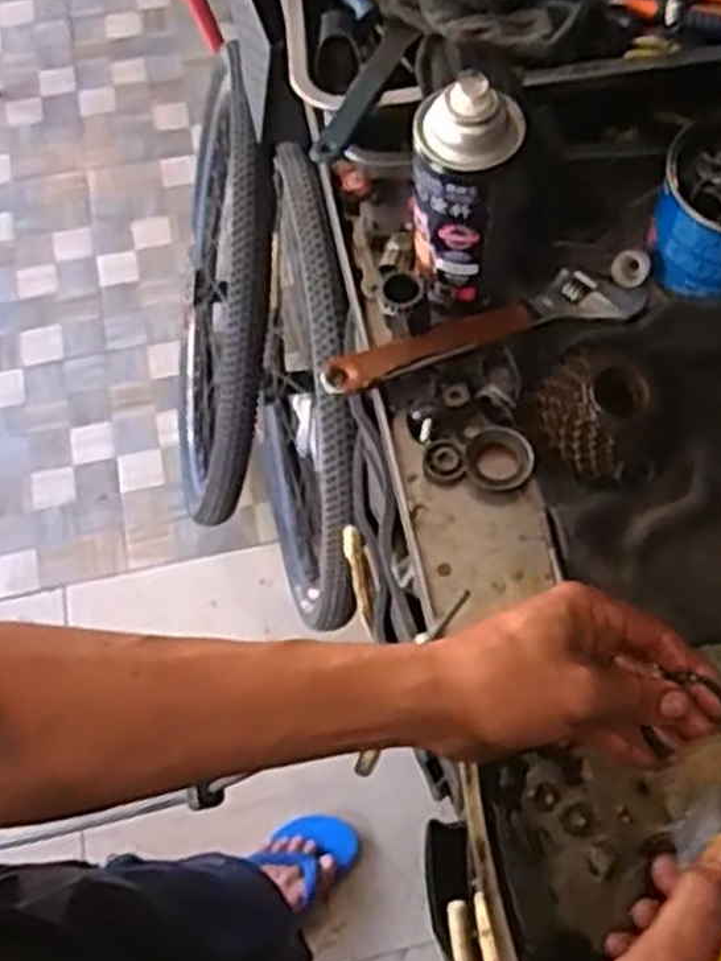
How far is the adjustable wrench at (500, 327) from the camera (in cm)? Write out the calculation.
Edges: (322, 377), (648, 289)
Actual span across the view: about 23.1 cm
Apparent span = sqrt((648 - 322)^2 + (377 - 289)^2) = 338 px
Focal length: about 980 px
Distance from the camera = focal length * actual span / apparent span = 980 * 23.1 / 338 = 67.0 cm
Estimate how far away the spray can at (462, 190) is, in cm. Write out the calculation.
Edges: (471, 71), (465, 310)
Actual span across the view: about 14.8 cm
Apparent span = sqrt((471 - 465)^2 + (310 - 71)^2) = 239 px
Distance from the camera = focal length * actual span / apparent span = 980 * 14.8 / 239 = 60.7 cm
